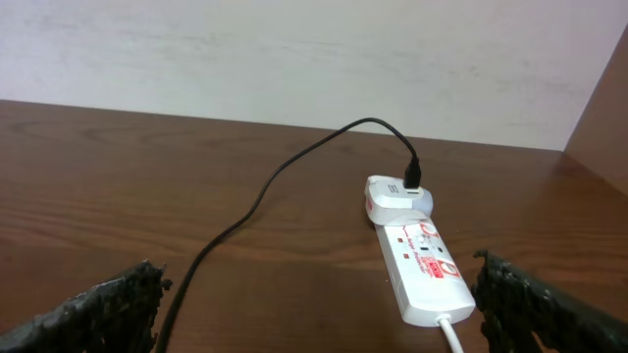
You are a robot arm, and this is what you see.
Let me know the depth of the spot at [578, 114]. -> 62.3 cm
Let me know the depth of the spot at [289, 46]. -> 54.4 cm
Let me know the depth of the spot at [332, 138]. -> 57.1 cm
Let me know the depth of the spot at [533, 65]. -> 57.3 cm
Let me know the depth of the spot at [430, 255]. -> 30.4 cm
